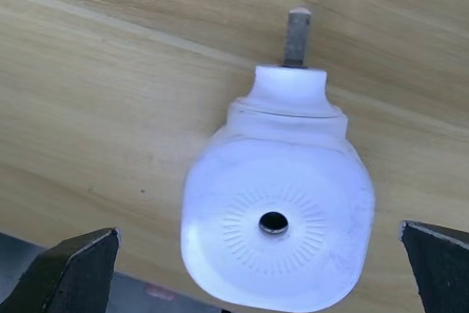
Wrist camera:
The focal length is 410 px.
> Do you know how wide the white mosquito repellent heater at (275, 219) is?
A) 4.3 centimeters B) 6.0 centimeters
A) 4.3 centimeters
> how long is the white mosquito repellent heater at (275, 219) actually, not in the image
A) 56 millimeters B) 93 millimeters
B) 93 millimeters
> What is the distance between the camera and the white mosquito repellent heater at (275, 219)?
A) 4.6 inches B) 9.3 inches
A) 4.6 inches
